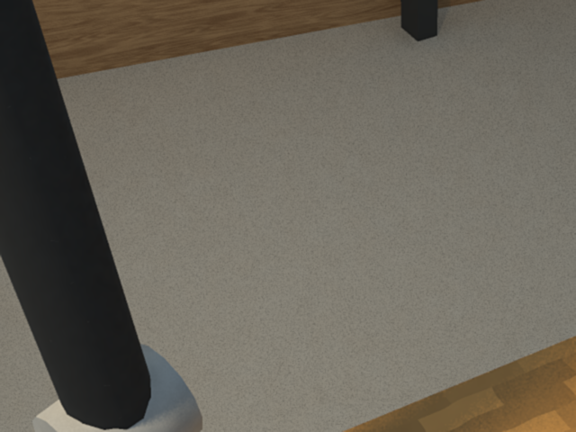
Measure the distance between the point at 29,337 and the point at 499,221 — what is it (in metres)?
1.101

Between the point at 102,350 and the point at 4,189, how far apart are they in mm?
100

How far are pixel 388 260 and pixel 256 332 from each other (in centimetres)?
35.6

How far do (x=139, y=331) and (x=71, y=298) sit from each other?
1.639 m

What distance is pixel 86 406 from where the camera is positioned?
0.462m

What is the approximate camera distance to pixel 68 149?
391 millimetres

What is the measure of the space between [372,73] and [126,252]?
962mm

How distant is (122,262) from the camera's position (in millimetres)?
2207

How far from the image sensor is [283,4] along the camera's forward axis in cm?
289.3

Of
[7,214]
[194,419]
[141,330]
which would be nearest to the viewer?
[7,214]

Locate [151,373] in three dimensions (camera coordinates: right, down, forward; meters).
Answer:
(-0.072, 0.083, 0.493)

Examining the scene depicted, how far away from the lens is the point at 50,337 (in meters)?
0.434

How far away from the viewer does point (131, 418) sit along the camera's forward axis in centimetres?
47.5

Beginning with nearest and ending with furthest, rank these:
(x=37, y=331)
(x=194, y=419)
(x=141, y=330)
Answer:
(x=37, y=331) → (x=194, y=419) → (x=141, y=330)

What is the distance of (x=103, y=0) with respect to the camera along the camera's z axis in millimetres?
2761

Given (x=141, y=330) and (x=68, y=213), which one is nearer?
(x=68, y=213)

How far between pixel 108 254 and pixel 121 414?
8.9cm

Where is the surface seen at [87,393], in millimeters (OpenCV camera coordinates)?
(-97, 86, 455)

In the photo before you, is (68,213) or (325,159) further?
(325,159)

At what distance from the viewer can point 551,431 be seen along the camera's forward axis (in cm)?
68.5

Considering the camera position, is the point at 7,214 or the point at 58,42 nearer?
the point at 7,214

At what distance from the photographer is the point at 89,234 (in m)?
0.413

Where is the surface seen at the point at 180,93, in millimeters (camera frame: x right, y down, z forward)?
(-316, -361, 2762)
